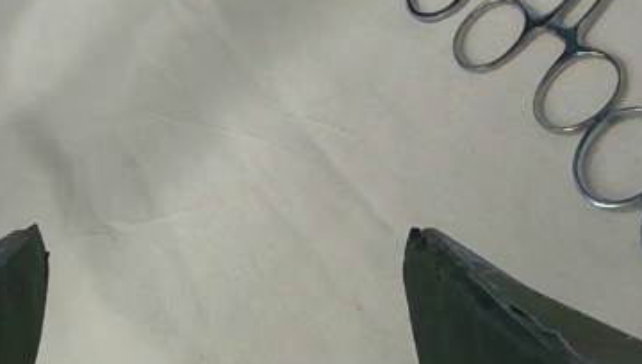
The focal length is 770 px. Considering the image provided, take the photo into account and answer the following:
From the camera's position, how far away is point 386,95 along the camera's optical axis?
0.282 m

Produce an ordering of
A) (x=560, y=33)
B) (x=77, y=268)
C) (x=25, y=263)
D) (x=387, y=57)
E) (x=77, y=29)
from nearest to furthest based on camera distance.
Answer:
(x=25, y=263) < (x=560, y=33) < (x=387, y=57) < (x=77, y=268) < (x=77, y=29)

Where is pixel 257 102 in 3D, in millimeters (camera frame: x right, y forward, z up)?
(-27, 317, 33)

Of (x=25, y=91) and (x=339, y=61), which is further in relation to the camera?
(x=25, y=91)

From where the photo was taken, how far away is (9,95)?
17.10 inches

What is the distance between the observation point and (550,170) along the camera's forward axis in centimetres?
23.8

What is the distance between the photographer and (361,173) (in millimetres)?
276

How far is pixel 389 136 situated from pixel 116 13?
0.195m

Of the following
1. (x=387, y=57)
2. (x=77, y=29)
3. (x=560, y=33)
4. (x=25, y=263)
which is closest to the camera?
(x=25, y=263)

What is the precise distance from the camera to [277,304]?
0.907 ft

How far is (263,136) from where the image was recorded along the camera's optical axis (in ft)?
1.014

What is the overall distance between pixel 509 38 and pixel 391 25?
0.048 m

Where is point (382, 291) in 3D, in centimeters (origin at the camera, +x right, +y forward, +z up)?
(1.9, 25.5, -3.5)

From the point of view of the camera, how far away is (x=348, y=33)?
30.2 cm

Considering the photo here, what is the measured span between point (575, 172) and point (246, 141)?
0.432 ft

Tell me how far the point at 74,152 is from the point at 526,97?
8.97 inches

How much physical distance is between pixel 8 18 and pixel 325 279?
312 millimetres

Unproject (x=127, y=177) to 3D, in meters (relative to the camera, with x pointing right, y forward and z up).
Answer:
(-0.089, 0.347, 0.002)

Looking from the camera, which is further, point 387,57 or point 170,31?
point 170,31

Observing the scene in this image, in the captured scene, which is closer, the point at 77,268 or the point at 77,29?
the point at 77,268

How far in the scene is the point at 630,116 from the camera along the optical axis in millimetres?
231

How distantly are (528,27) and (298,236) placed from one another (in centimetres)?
10.5

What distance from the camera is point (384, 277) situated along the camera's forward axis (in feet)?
0.843
